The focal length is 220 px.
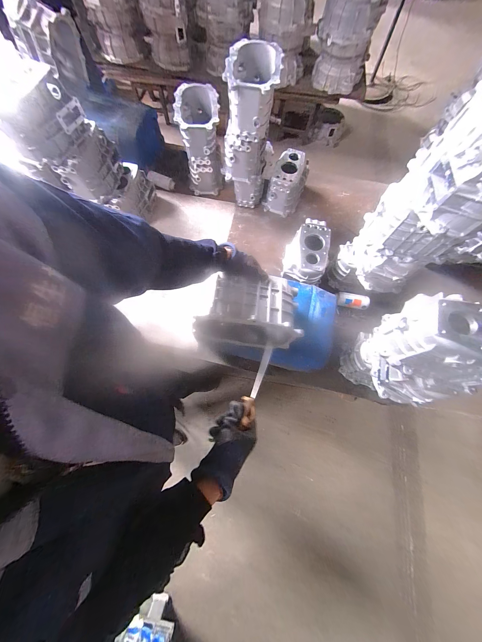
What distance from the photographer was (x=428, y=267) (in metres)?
1.430

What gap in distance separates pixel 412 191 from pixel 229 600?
1.679 m

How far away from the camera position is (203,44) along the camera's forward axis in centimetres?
155.3

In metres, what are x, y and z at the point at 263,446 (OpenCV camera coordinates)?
(0.118, 0.670, 1.153)

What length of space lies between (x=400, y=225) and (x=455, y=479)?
147.0cm

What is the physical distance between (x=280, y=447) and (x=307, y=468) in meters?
0.167

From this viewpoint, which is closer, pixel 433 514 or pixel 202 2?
pixel 433 514

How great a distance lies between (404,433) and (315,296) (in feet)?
3.235

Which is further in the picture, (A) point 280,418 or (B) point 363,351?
(A) point 280,418

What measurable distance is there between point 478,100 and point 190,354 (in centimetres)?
96.1

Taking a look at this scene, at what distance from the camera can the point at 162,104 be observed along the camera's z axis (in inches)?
76.89

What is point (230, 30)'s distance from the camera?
1393mm

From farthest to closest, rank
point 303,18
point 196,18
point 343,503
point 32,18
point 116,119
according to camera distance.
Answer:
point 196,18
point 303,18
point 343,503
point 116,119
point 32,18

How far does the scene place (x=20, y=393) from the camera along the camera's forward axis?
0.146m

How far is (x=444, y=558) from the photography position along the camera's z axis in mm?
1032

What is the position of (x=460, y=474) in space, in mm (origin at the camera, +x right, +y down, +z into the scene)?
(1195, 836, 1181)

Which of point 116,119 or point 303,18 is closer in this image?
point 116,119

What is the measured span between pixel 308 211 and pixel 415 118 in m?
1.824

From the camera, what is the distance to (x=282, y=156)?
3.300ft

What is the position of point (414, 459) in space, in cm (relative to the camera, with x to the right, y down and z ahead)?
(87.7, 70.2, 109.7)

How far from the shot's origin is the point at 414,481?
107.8 cm

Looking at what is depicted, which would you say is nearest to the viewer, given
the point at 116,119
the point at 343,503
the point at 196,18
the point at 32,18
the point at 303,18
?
the point at 32,18

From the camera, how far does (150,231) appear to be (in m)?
0.321
